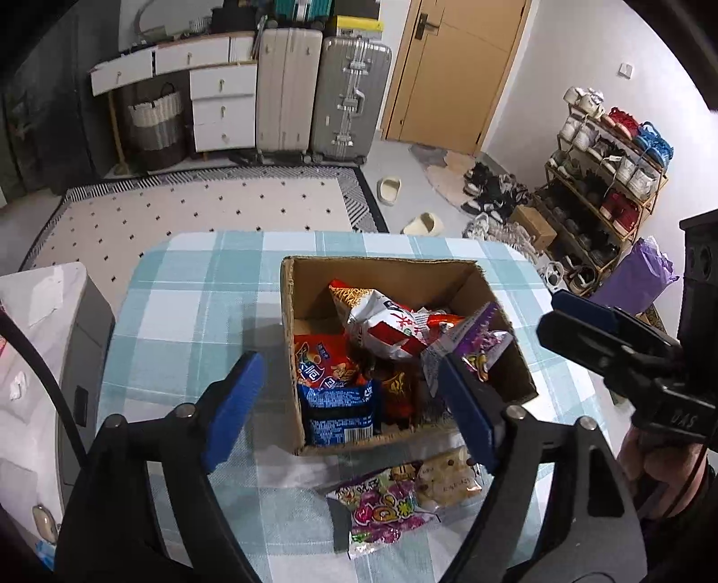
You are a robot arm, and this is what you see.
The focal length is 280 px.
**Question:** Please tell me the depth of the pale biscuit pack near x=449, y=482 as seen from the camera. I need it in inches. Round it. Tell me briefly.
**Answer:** The pale biscuit pack near x=449, y=482 is at a depth of 8in.

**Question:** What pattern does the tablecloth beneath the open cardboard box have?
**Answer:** The tablecloth has a blue-and-white checked pattern.

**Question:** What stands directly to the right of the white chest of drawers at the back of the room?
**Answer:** Two upright suitcases stand directly to the right of the white chest of drawers.

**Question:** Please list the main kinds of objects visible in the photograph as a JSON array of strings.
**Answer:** ["cardboard box", "snack packets", "tablecloth", "suitcases", "drawers", "basket", "rug", "door", "slippers", "shoes", "shoe rack", "purple bag"]

